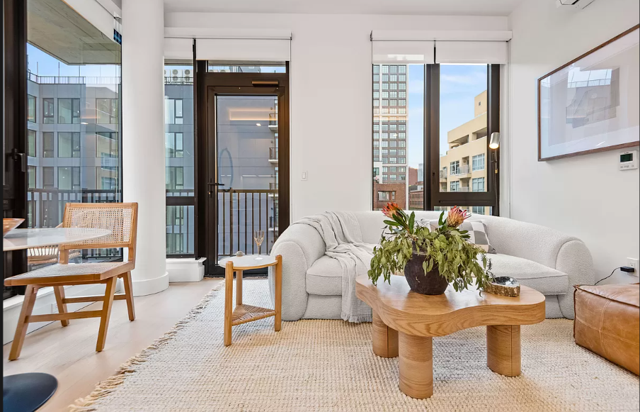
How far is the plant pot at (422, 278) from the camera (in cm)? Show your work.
Endpoints: (406, 279), (446, 279)
Real span ≈ 18.7 cm
Span in the image = 446 − 406 = 40 px
Focal length ≈ 310 px
Distance = focal length × real span ÷ span in the image = 310 × 18.7 ÷ 40 = 144.9 cm
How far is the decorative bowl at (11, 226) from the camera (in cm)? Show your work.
Endpoints: (3, 219), (24, 219)
Real span ≈ 8.5 cm
Span in the image = 24 − 3 = 21 px
Distance = focal length × real span ÷ span in the image = 310 × 8.5 ÷ 21 = 125.5 cm
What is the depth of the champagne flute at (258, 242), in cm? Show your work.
Endpoints: (259, 230), (259, 259)
Real span ≈ 22.5 cm
Span in the image = 259 − 230 = 29 px
Distance = focal length × real span ÷ span in the image = 310 × 22.5 ÷ 29 = 240.5 cm
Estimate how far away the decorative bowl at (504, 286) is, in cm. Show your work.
Endpoints: (486, 284), (520, 289)
Real span ≈ 15.8 cm
Span in the image = √((520 − 486)² + (289 − 284)²) = 34 px
Distance = focal length × real span ÷ span in the image = 310 × 15.8 ÷ 34 = 144.1 cm
